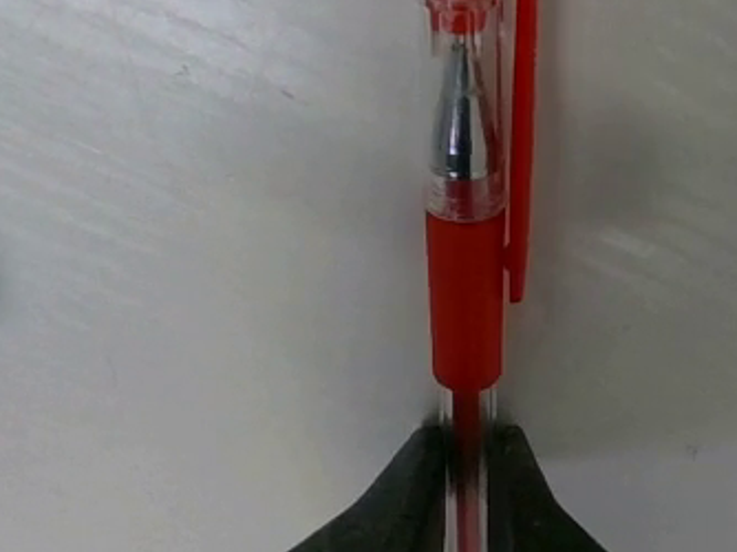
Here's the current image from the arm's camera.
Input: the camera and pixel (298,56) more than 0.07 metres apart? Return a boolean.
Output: true
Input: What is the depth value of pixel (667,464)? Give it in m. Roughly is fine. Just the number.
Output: 0.13
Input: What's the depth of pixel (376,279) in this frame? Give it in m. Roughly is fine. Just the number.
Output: 0.11
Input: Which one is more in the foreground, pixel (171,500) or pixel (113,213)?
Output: pixel (113,213)
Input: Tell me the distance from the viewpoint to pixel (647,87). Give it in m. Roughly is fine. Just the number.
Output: 0.09
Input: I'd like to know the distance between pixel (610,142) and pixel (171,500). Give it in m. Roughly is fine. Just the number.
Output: 0.09
